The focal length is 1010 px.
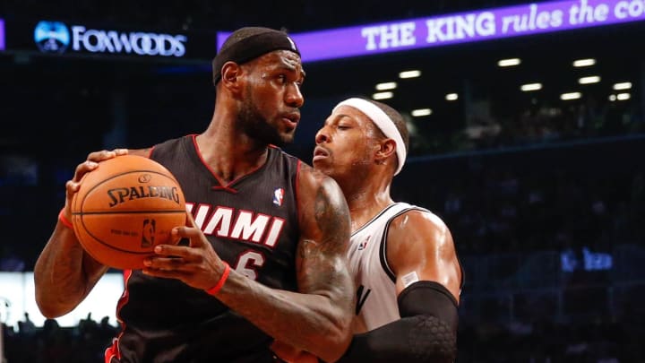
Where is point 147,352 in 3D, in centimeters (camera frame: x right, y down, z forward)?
(-65, 64, 376)

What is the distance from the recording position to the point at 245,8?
24.0 m

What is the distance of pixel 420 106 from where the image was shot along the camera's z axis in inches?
1022

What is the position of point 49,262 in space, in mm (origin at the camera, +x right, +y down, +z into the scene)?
(-1016, 300, 3770)

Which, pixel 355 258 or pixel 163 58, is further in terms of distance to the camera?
pixel 163 58

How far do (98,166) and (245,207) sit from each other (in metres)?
0.64

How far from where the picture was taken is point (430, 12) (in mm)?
21844

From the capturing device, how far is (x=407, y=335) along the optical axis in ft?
14.0

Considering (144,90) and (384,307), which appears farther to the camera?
(144,90)

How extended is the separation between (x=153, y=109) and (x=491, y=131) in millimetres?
8536

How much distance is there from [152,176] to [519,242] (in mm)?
16406

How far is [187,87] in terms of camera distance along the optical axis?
83.8ft

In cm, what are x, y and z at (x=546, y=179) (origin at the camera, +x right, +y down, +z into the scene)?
(462, -4, 2092)

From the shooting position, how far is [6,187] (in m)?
22.3

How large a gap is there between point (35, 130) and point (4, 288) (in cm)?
633

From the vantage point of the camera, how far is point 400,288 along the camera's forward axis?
455 centimetres

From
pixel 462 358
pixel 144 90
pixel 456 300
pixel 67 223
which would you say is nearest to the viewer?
pixel 67 223

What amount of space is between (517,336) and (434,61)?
9.42 metres

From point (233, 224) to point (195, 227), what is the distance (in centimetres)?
62

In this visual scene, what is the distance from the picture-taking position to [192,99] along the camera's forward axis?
86.1 ft

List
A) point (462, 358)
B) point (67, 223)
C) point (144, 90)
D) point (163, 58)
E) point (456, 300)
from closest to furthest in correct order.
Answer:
point (67, 223)
point (456, 300)
point (462, 358)
point (163, 58)
point (144, 90)

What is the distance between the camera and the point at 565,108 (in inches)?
891

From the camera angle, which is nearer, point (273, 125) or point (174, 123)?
point (273, 125)
